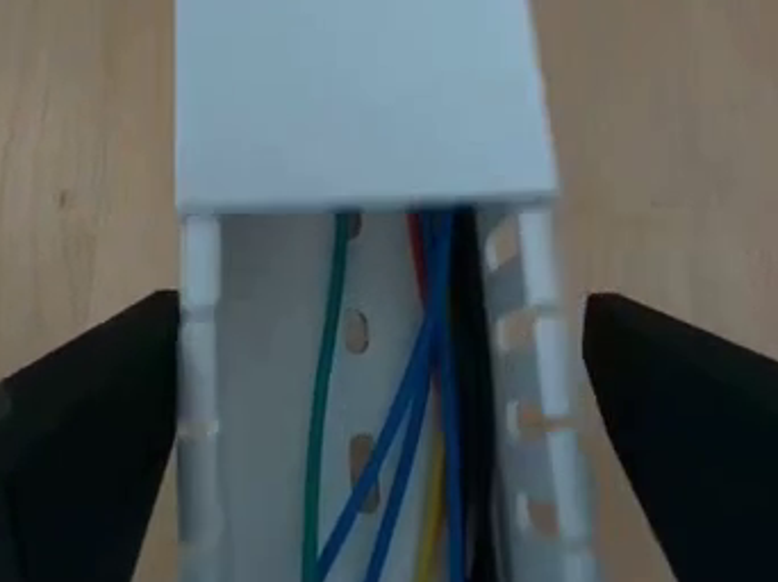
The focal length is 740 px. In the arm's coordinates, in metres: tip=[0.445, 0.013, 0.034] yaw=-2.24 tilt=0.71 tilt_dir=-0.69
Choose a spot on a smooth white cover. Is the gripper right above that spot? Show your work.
Smooth white cover: at (358, 5)
Spot straight below the gripper: (385, 345)
Offset right in the picture ≈ -0.006 m
Offset up in the picture ≈ 0.038 m
Picture right, in the arm's axes = (cos(yaw), sin(yaw)) = (cos(-2.24), sin(-2.24)) = (-0.620, -0.784)
Picture up, in the arm's axes = (-sin(yaw), cos(yaw)) = (0.784, -0.620)
Move = offset right * picture right + offset up * picture up = -0.006 * (-0.620, -0.784) + 0.038 * (0.784, -0.620) = (0.034, -0.019) m
Target = tip + move = (0.445, 0.013) + (0.034, -0.019) = (0.479, -0.006) m
Length of the move = sqrt(0.034^2 + (-0.019)^2) = 0.039 m
Lined up (within 0.02 m)? 0.039 >= 0.02, so no
